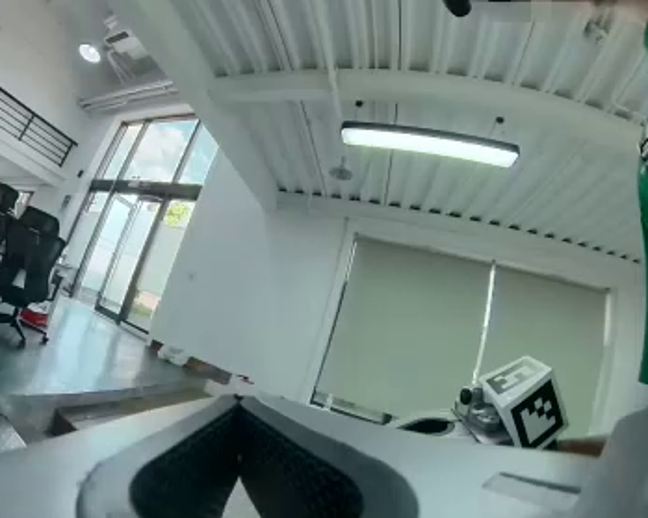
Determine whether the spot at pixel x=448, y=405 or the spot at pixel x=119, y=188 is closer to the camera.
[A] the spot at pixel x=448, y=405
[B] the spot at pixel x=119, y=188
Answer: A
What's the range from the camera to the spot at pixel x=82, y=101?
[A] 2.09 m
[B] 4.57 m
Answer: B
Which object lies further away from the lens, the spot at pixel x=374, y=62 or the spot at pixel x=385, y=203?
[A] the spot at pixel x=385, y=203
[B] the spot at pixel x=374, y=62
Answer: A
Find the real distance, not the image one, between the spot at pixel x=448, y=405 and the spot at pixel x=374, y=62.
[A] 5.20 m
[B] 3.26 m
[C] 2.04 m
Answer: B
